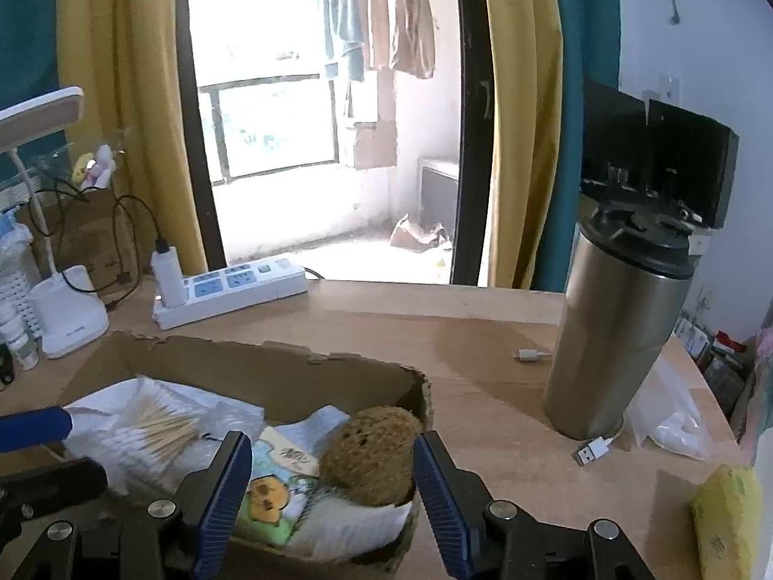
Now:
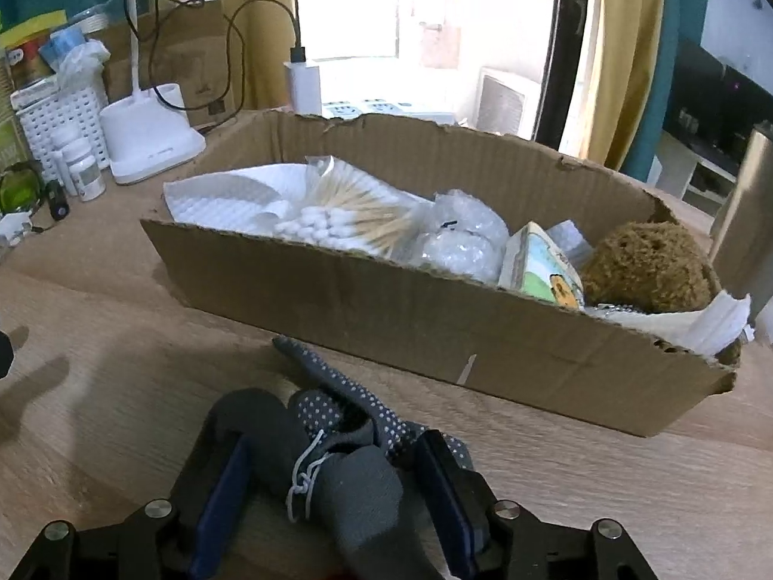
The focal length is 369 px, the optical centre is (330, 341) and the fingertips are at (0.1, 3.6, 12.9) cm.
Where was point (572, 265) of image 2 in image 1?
[312, 453]
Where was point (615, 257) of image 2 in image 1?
[333, 450]
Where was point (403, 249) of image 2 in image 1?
[176, 455]
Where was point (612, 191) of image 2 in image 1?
[365, 373]
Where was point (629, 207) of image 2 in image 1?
[385, 384]
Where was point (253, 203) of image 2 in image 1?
[100, 416]
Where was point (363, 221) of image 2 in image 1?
[154, 434]
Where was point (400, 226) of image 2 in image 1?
[186, 432]
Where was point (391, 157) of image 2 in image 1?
[194, 366]
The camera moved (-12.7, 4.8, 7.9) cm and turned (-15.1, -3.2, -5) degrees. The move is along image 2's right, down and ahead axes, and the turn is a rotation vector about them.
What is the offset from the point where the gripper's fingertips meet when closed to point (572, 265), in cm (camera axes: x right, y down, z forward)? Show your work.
Same point in image 1: (312, 453)
Lens distortion: too large to triangulate
Depth by eye ~ 16.9 cm
Right of the camera ~ 13.4 cm
Down from the camera ~ -4.2 cm
From the fingertips = (right, down, depth) - fingertips = (13.4, -4.2, 16.9) - (0.1, 3.6, 12.9) = (13.3, -7.8, 4.0) cm
Between the fingers? no
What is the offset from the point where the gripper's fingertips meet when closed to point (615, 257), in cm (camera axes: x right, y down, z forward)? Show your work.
Same point in image 1: (333, 450)
Lens distortion: too large to triangulate
Depth by eye ~ 13.7 cm
Right of the camera ~ 13.9 cm
Down from the camera ~ -4.1 cm
From the fingertips = (right, down, depth) - fingertips = (13.9, -4.1, 13.7) - (0.1, 3.6, 12.9) = (13.8, -7.7, 0.8) cm
Between the fingers? no
